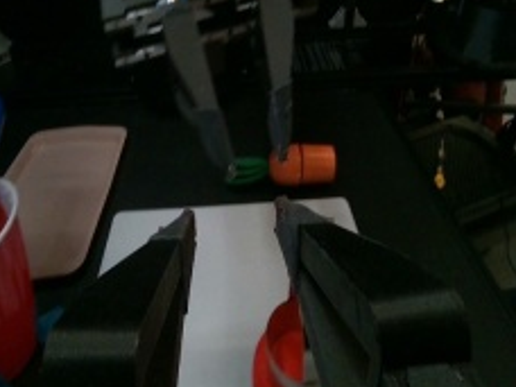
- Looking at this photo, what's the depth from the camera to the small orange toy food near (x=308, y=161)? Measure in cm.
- 39.9 centimetres.
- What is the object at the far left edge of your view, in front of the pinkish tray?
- It is a red cup with a pale rim, partly cut off by the edge of the picture.
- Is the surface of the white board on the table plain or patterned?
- Plain
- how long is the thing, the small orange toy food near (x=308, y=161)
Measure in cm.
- 7.4 centimetres.
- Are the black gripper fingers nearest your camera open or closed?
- Open
